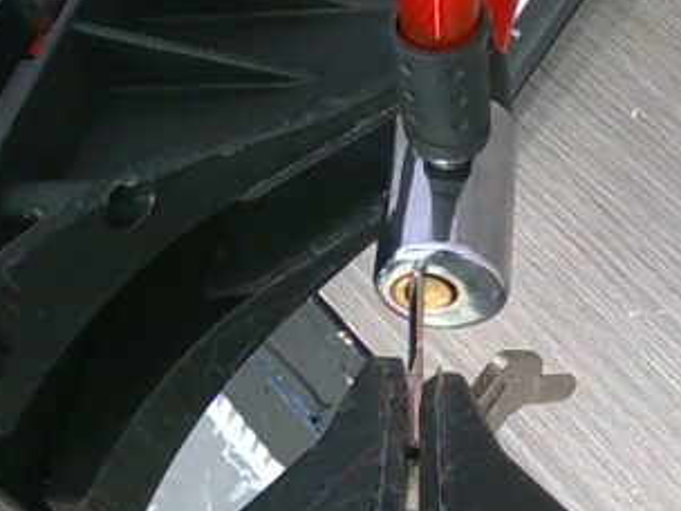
Answer this for the image: the cylinder located at column 444, row 216 closer to the camera than the spot at pixel column 451, row 489? Format: JSON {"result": false}
camera distance: the spot at pixel column 252, row 281 less than the spot at pixel column 527, row 370? Format: JSON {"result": false}
Find the depth of the spot at pixel column 34, row 469. Answer in mm. Format: JSON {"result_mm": 185}
Is the spot at pixel column 435, row 166 less than 420 mm away from where the picture was taken? Format: JSON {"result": true}
what depth is the spot at pixel column 267, row 471 at
Answer in mm. Format: JSON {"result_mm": 525}
The spot at pixel column 267, row 471 is how far from the spot at pixel column 252, row 281? Answer in mm. Format: JSON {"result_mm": 344}
What is the distance between the camera and the spot at pixel column 632, row 368? Answer in mm. Format: JSON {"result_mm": 342}
